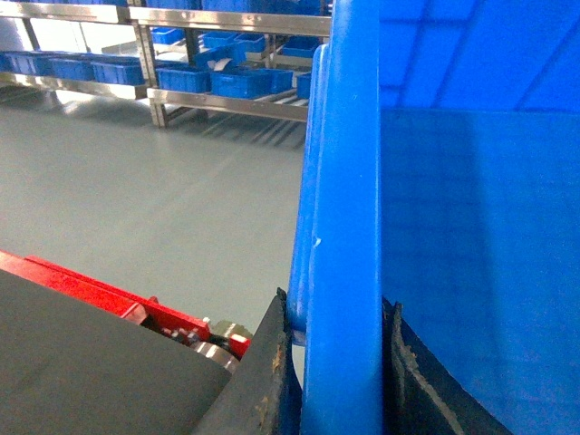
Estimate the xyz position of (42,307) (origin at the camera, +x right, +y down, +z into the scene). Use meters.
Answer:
(-0.326, 0.105, 0.458)

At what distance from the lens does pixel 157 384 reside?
376 mm

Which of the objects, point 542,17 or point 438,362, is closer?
point 438,362

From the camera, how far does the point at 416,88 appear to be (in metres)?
0.278

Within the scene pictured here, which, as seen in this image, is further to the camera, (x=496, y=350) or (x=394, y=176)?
(x=394, y=176)

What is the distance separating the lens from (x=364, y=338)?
74 millimetres

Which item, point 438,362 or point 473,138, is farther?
point 473,138

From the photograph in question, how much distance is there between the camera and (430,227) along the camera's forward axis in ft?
0.847

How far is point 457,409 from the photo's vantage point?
0.063 m

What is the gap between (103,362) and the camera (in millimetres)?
398

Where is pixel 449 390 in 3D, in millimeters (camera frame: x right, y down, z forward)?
(27, 30, 66)

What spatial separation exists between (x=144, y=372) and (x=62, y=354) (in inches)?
4.00

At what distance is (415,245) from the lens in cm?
25.4

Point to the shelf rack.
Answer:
(227, 103)

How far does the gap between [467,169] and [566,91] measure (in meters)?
0.090

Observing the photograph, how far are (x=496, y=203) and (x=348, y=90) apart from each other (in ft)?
0.682

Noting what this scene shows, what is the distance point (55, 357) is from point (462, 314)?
421 mm

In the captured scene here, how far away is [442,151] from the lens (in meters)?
0.281
